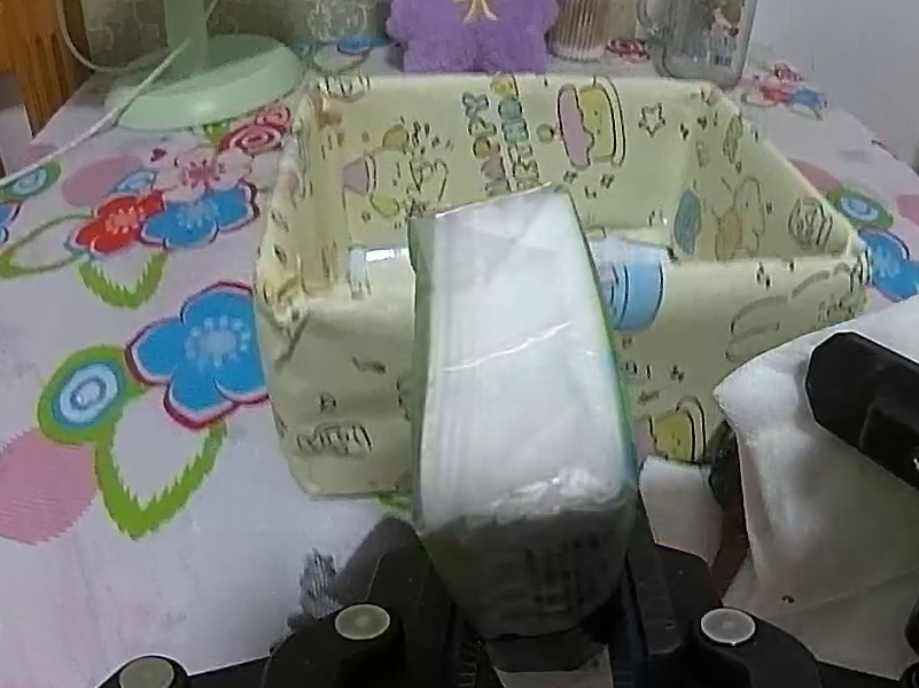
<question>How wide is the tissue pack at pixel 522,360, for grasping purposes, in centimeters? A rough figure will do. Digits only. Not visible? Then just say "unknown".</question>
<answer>2</answer>
